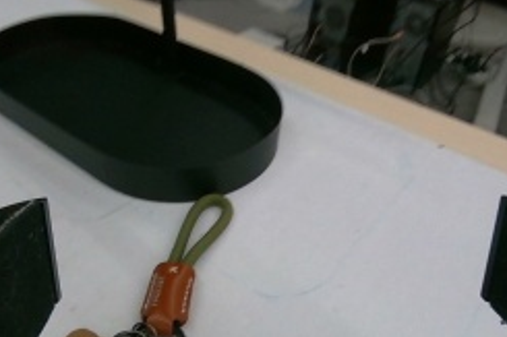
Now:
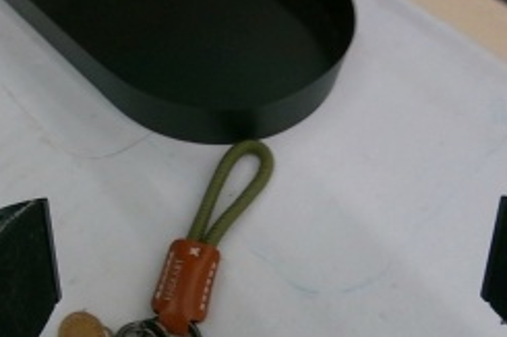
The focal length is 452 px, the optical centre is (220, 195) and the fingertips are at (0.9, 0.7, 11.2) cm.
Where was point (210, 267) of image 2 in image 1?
[187, 281]
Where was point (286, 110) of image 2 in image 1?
[238, 168]
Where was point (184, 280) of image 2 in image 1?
[166, 291]
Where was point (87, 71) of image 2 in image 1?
[80, 158]
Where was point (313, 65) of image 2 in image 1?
[254, 137]
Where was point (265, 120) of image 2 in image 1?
[223, 178]
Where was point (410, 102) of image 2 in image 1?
[336, 161]
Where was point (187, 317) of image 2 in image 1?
[171, 320]
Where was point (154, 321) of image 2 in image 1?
[143, 323]
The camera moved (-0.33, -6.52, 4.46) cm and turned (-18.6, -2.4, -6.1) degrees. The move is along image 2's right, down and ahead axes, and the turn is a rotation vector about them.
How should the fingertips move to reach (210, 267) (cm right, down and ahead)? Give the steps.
In image 1: (187, 281)
Lens distortion: small
Corrected for the turn = (187, 281) rotated by (18.6, 2.4, 6.1) degrees = (205, 130)
Disparity in y = 130 - 267 = -137 px
Pixels from centre = 130 - 195 = -65 px
Depth = (focal length * move down - pixels from centre * move ahead) / disparity = (452 * (-6.52) - (-65) * 4.46) / (-137) = (-2947.04 - (-289.9)) / (-137) = -2657.14 / (-137) = 19.4 cm
Right of the camera = (x - centre x) * depth / focal length = (210 - 220) * 19.4 / 452 = -0.4 cm
Down from the camera = (y - centre y) * depth / focal length = (267 - 195) * 19.4 / 452 = 3.1 cm
From the fingertips = (right, down, depth) - fingertips = (-0.4, 3.1, 19.4) - (0.9, 0.7, 11.2) = (-1.3, 2.4, 8.2) cm
If I closed now, would that point be between the fingertips? no
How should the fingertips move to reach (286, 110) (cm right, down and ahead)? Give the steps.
In image 1: (238, 168)
Lens distortion: small
Corrected for the turn = (238, 168) rotated by (18.6, 2.4, 6.1) degrees = (271, 16)
Disparity in y = 16 - 110 = -94 px
Pixels from centre = 16 - 195 = -179 px
Depth = (focal length * move down - pixels from centre * move ahead) / disparity = (452 * (-6.52) - (-179) * 4.46) / (-94) = (-2947.04 - (-798.34)) / (-94) = -2148.7 / (-94) = 22.9 cm
Right of the camera = (x - centre x) * depth / focal length = (286 - 220) * 22.9 / 452 = 3.3 cm
Down from the camera = (y - centre y) * depth / focal length = (110 - 195) * 22.9 / 452 = -4.3 cm
From the fingertips = (right, down, depth) - fingertips = (3.3, -4.3, 22.9) - (0.9, 0.7, 11.2) = (2.4, -5.0, 11.7) cm
If I closed now, would that point be between the fingertips? no
